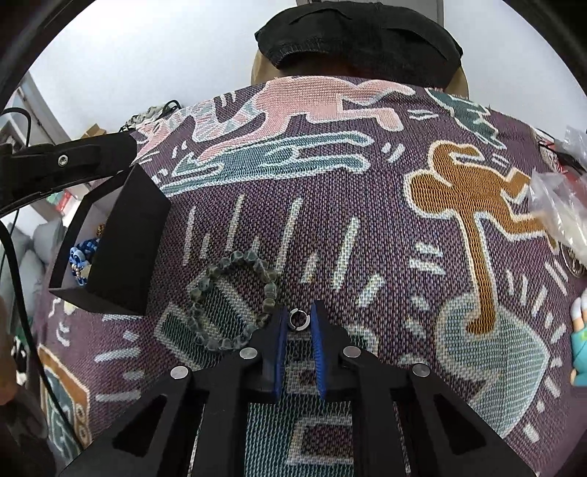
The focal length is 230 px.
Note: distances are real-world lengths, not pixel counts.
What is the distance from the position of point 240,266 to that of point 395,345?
0.109m

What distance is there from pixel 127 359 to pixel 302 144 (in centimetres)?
25.0

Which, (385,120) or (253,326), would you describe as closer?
(253,326)

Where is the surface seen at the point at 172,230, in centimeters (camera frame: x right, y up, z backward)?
(-11.2, 1.9, -18.1)

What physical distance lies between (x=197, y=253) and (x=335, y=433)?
6.05 inches

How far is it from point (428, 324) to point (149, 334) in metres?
0.191

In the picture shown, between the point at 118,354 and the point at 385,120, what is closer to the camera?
the point at 118,354

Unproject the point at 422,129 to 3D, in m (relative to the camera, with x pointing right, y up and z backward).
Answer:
(0.137, 0.135, -0.192)

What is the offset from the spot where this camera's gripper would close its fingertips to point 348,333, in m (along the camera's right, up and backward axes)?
(0.027, -0.008, 0.012)

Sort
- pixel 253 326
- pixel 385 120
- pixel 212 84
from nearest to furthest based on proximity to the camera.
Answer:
pixel 253 326 < pixel 385 120 < pixel 212 84

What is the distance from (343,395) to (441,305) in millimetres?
87

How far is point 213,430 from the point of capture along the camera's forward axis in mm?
42

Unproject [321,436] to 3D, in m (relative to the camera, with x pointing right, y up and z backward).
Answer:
(0.013, -0.098, -0.091)

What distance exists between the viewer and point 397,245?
0.449 feet

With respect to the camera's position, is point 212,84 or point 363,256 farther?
point 212,84

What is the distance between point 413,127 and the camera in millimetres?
196

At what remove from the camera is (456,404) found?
1.79 inches

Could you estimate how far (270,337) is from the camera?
0.092 m

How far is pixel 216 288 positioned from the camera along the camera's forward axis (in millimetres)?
145

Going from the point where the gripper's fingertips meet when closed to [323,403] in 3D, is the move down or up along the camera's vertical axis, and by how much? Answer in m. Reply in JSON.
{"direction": "down", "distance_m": 0.044}

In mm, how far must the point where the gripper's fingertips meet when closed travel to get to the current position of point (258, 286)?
32

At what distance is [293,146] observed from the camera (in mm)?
204

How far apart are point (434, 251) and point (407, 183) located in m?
0.061

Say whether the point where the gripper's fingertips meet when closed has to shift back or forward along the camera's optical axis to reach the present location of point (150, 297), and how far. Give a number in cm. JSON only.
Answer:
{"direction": "forward", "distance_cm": 2.2}

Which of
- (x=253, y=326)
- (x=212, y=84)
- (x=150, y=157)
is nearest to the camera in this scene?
(x=253, y=326)

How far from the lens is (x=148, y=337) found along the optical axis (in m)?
0.136

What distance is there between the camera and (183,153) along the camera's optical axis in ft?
0.815
